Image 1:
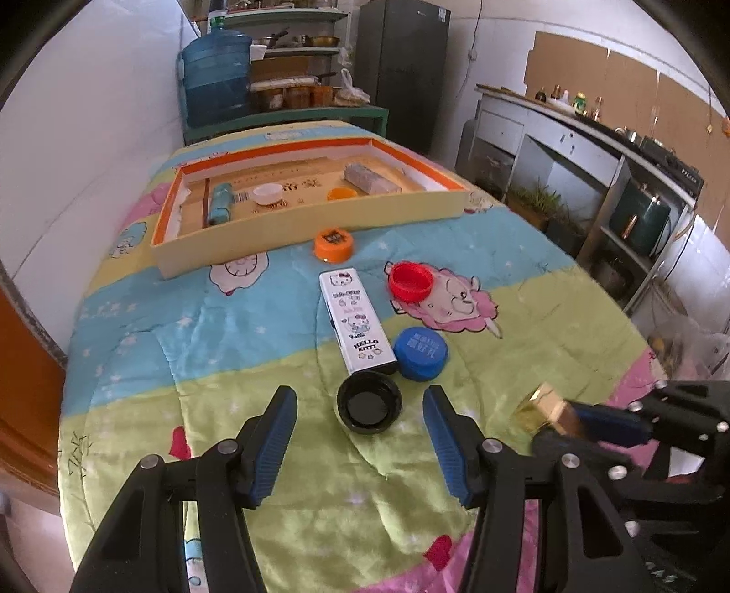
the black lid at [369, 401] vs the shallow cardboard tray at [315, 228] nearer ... The black lid.
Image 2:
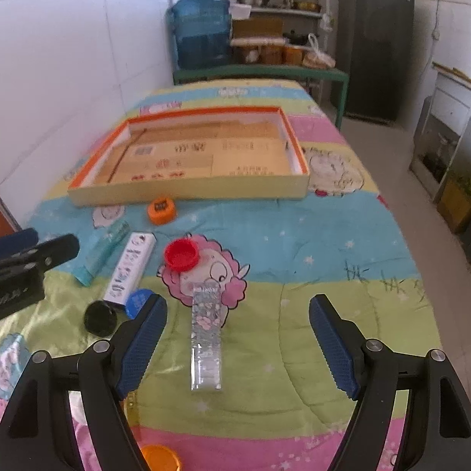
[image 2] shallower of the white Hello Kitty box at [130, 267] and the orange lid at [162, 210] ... The white Hello Kitty box.
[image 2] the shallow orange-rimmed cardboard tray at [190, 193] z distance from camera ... 25.5cm.
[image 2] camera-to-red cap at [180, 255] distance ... 21.0cm.
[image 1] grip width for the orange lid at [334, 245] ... 3.0cm.
